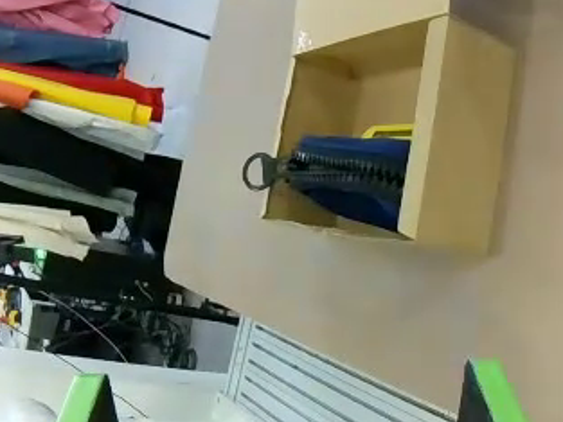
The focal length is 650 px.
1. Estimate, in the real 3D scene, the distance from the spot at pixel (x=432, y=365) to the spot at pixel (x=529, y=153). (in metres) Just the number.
0.198
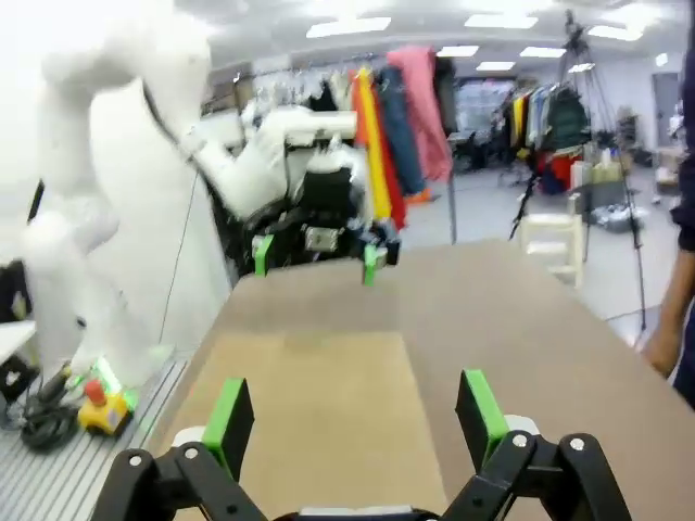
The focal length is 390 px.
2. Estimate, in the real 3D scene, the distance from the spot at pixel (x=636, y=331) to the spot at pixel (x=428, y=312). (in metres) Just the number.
1.860
